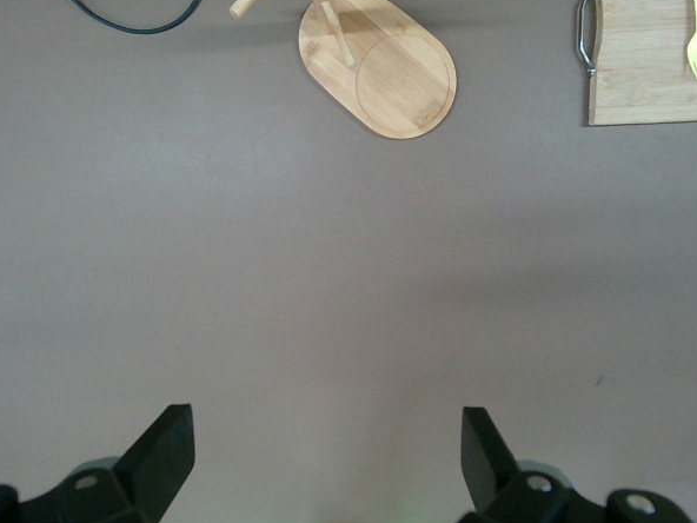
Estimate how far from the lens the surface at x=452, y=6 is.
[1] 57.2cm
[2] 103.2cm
1
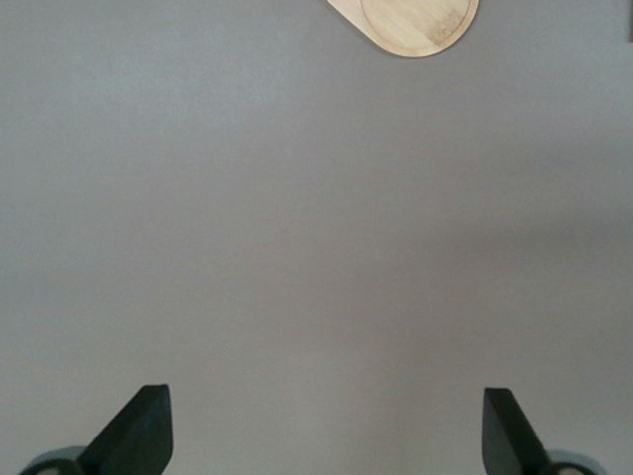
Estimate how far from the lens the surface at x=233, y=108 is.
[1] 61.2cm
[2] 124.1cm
1
